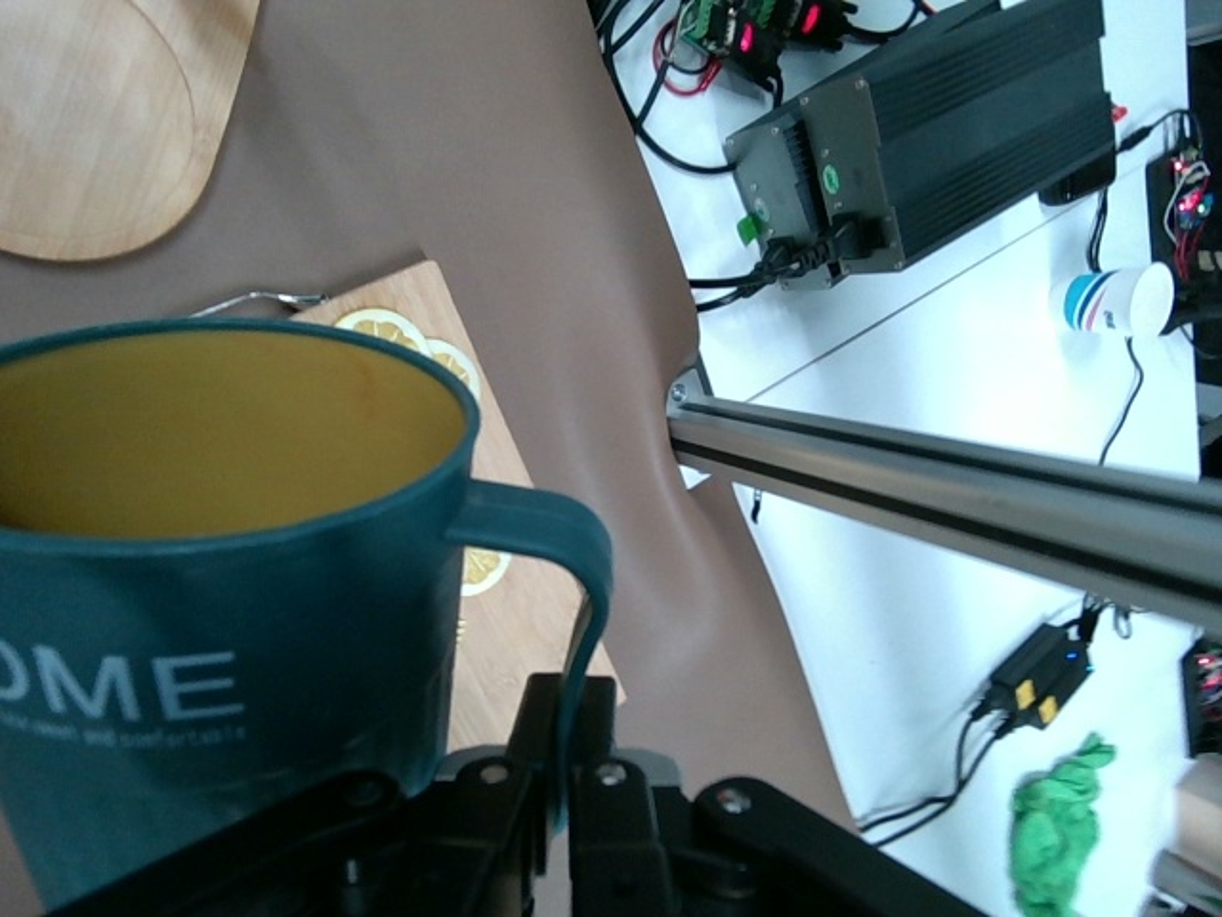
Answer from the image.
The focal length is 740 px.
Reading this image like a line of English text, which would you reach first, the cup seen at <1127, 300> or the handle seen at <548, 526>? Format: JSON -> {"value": "the handle"}
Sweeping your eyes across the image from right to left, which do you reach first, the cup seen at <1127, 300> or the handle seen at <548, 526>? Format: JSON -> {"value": "the cup"}
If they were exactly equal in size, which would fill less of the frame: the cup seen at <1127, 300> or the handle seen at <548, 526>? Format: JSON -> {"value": "the cup"}
